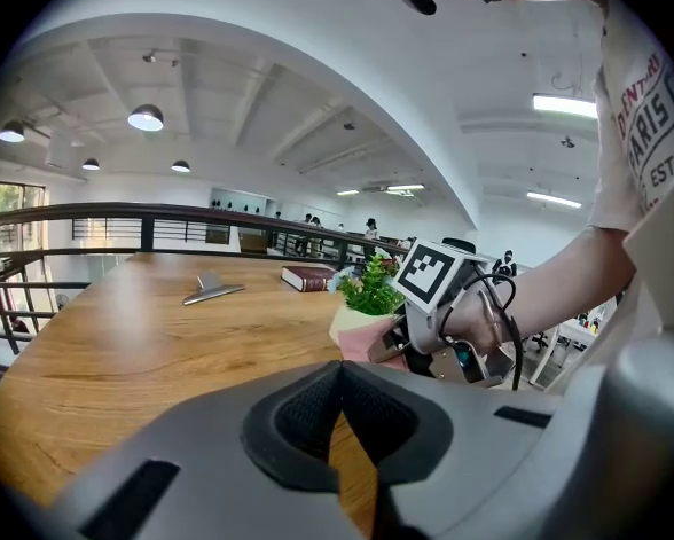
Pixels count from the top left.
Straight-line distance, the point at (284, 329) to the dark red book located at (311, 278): 0.260 m.
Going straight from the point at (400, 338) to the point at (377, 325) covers 0.070 m.
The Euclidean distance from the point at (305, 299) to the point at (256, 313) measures 0.159 m.
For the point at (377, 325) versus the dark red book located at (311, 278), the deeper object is the dark red book located at (311, 278).
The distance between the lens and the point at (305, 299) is 0.474 m.
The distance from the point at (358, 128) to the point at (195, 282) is 4.015 m.
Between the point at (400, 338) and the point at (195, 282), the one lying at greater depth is the point at (195, 282).
